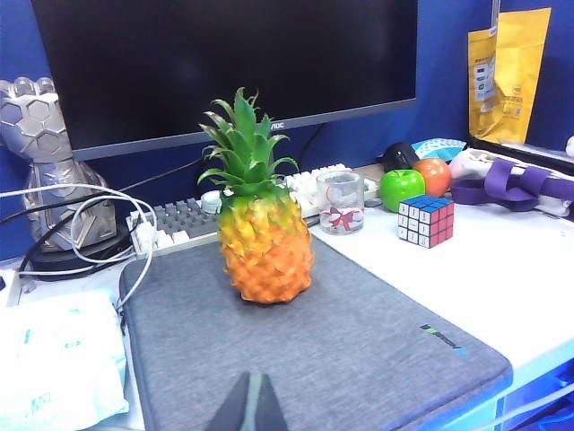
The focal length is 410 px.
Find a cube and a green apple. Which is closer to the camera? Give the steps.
Cube: at (425, 215), depth ~ 58.3 cm
Green apple: at (401, 184), depth ~ 71.3 cm
Compare the depths: 58.3 < 71.3
Answer: cube
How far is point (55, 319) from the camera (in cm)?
40.9
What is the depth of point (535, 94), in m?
0.954
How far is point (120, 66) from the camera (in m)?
0.553
